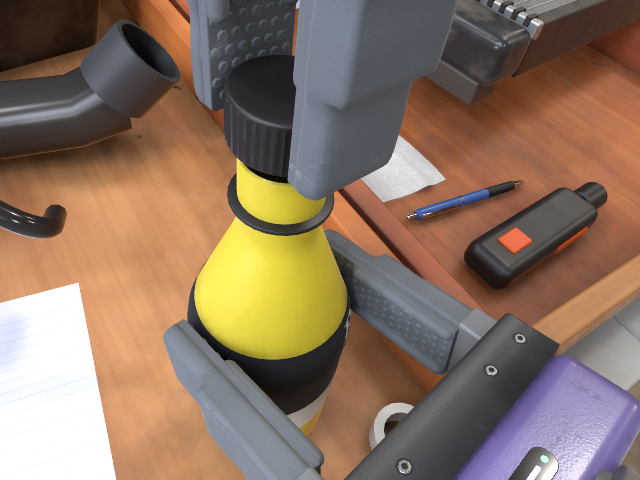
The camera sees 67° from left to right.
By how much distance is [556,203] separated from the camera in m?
0.419

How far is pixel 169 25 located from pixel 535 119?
414 millimetres

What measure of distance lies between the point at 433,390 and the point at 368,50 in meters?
0.104

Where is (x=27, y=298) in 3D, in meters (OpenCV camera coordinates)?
(-0.198, 0.040, 0.325)

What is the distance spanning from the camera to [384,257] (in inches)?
8.04

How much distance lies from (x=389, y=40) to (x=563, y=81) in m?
0.639

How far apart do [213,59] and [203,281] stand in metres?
0.086

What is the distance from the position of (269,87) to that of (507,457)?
0.384 ft

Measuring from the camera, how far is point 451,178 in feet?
1.530

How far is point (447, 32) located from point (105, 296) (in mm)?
305

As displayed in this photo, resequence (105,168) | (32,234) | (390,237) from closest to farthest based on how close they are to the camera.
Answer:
(32,234)
(390,237)
(105,168)

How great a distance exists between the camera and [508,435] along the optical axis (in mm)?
135

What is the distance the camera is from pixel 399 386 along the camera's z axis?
0.319 m

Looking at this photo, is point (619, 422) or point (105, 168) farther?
point (105, 168)

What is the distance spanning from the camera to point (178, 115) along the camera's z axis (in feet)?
1.556

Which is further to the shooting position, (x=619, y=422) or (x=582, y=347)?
(x=582, y=347)

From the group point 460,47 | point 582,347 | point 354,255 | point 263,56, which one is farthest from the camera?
point 460,47

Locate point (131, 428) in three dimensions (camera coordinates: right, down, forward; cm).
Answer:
(-11.0, 11.0, 28.0)

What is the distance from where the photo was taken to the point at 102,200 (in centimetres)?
39.0

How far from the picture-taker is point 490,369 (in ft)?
0.497

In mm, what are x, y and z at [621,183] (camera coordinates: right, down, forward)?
(311, -58, 497)

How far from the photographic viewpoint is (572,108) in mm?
582
